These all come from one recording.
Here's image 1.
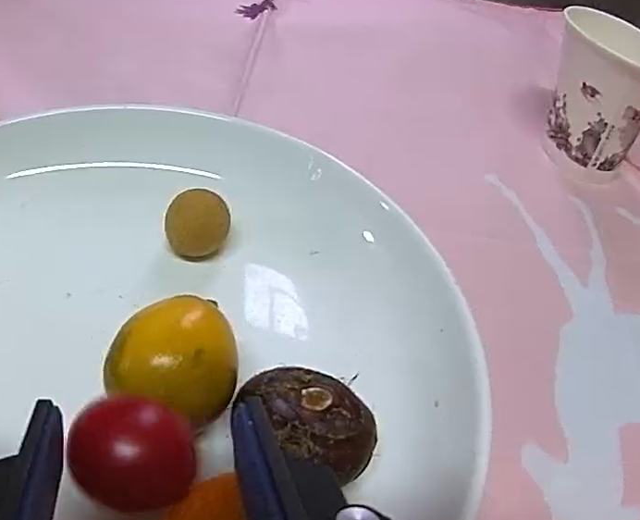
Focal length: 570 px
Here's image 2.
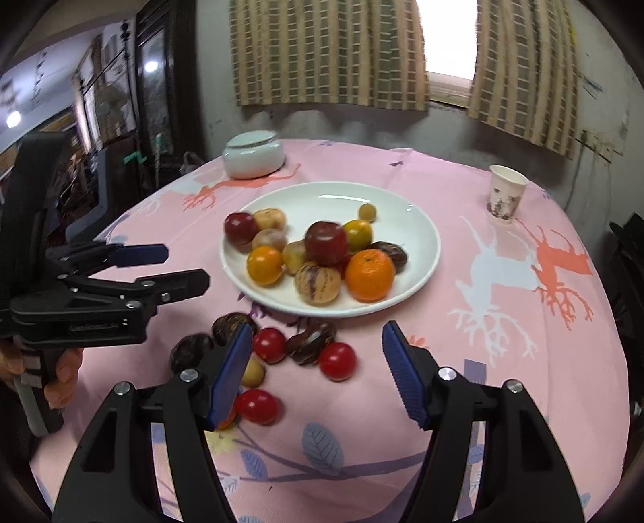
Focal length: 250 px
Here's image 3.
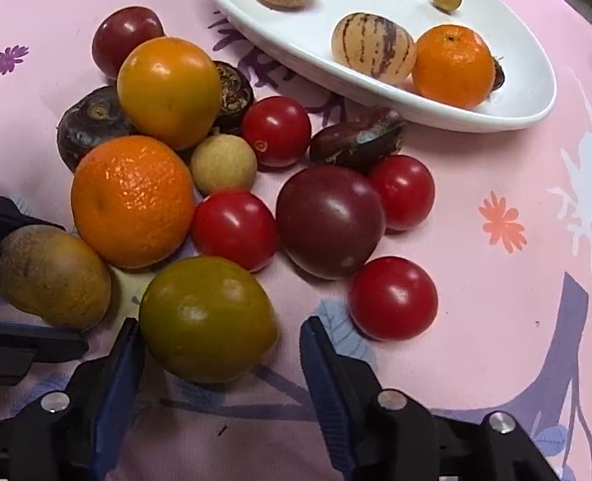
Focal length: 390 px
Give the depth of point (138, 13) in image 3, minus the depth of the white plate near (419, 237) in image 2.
-5.5 inches
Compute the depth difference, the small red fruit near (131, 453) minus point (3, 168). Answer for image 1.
about -4.5 inches
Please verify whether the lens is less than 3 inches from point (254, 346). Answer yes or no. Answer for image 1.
no
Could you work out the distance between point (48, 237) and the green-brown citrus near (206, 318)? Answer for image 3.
about 2.2 inches
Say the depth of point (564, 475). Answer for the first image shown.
about 7.3 inches
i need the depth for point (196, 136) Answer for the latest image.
about 5.3 inches
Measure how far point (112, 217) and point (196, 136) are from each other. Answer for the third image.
about 1.8 inches
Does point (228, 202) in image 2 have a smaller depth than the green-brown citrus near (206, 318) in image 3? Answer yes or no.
no
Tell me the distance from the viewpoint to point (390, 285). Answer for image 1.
about 8.3 inches
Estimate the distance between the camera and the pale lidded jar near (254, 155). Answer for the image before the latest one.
about 18.0 inches
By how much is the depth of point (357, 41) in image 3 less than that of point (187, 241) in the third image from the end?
2.1 inches
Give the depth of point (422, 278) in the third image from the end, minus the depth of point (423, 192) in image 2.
-7.7 inches
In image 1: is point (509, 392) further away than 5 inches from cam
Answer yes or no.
yes
